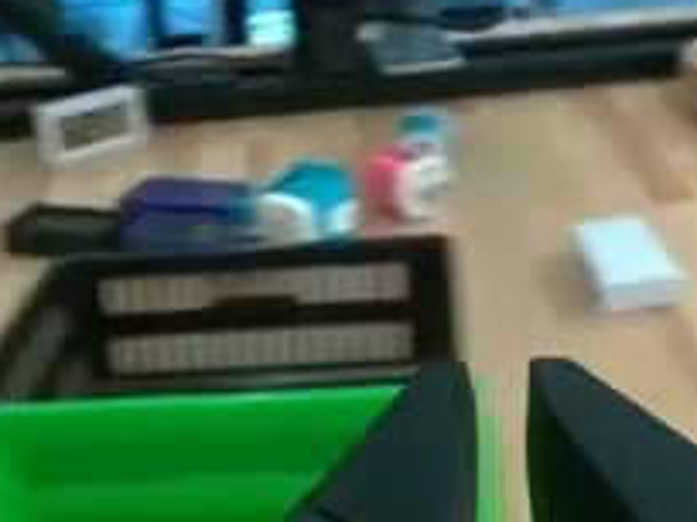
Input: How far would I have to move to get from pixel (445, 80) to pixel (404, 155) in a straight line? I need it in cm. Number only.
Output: 19
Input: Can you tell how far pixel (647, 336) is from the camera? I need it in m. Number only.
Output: 0.45
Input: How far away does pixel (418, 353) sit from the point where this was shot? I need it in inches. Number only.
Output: 17
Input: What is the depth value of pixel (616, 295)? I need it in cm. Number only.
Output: 46
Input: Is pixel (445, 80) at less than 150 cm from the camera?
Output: yes
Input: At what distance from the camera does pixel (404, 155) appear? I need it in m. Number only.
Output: 0.57
